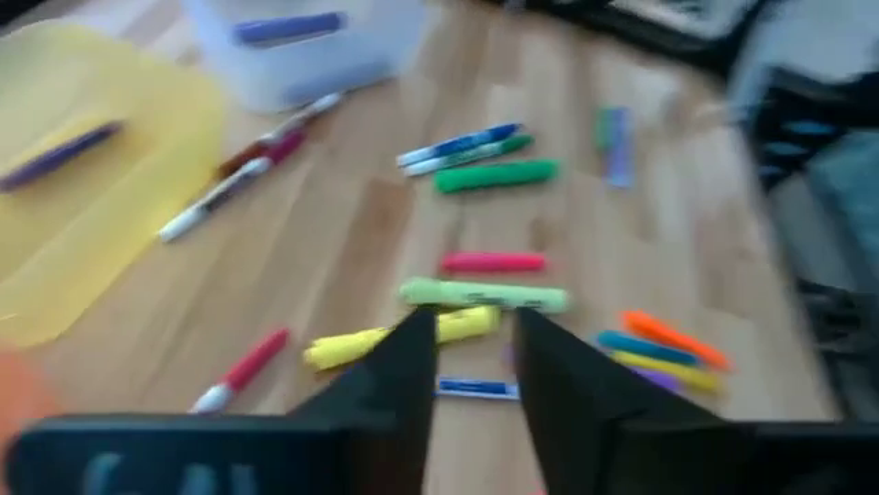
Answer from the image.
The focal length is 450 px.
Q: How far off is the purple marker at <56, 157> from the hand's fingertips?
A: approx. 13.2 inches
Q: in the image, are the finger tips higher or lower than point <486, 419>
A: higher
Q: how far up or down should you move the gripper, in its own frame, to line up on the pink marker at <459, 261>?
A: down: 2.5 inches
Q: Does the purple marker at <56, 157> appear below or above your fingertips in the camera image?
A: above
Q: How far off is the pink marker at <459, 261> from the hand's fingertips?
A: approx. 8.7 inches
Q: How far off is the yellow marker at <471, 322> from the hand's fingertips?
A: approx. 7.4 inches
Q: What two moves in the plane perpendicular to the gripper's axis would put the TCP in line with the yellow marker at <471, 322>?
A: right: 0.3 inches and down: 3.5 inches
